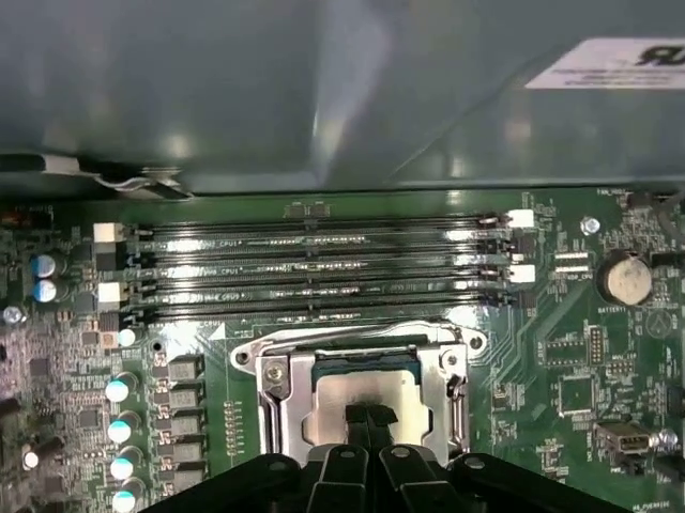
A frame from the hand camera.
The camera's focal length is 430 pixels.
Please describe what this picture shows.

A black gripper is positioned over a metal-framed processor socket on a green circuit board, with long black memory slots and a grey metal panel beyond it.

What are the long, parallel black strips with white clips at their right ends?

They are memory module slots.

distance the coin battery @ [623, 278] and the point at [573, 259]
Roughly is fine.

about 2 centimetres

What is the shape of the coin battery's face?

Round.

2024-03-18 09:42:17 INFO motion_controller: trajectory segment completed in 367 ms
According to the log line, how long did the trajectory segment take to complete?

The trajectory segment took 367 ms to complete.

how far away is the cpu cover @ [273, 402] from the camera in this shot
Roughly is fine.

about 16 centimetres

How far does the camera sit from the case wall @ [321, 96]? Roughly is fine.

about 8 centimetres

